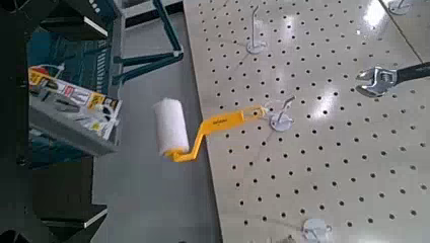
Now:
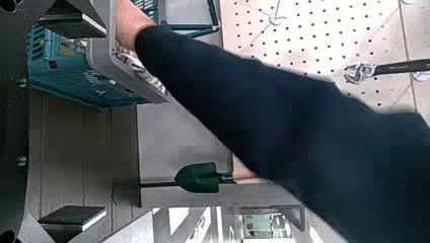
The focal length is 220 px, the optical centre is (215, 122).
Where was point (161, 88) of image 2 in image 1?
[104, 132]
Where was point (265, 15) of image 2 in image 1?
[241, 46]
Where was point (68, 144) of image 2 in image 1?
out of view
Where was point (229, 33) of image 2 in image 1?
[202, 69]
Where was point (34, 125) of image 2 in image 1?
out of view
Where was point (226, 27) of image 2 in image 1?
[198, 64]
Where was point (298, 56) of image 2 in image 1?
[289, 82]
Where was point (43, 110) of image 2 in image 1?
out of view
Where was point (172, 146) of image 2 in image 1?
[138, 221]
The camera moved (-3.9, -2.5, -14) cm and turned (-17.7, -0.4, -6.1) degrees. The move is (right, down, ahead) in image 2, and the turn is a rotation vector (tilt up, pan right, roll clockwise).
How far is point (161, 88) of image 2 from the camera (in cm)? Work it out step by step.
Same point in image 1: (104, 132)
Lens distortion: small
Without the rotation = (104, 132) rotated by (17.7, 0.4, 6.1) degrees = (104, 50)
Shift in x = 104 − 161 = -57 px
Pixels from centre = 104 − 215 = -111 px
Depth = (focal length × move right − pixels from centre × move ahead) / shift = (220 × (-3.9) − (-111) × (-14)) / (-57) = (-858 − 1554) / (-57) = -2412 / (-57) = 42.3 cm
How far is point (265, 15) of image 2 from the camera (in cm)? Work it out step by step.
Same point in image 1: (241, 46)
Lens distortion: small
Without the rotation = (241, 46) rotated by (17.7, 0.4, 6.1) degrees = (261, -38)
Shift in y = -38 − 15 = -53 px
Pixels from centre = -38 − 122 = -160 px
Depth = (focal length × move down − pixels from centre × move ahead) / shift = (220 × (-2.5) − (-160) × (-14)) / (-53) = (-550 − 2240) / (-53) = -2790 / (-53) = 52.6 cm
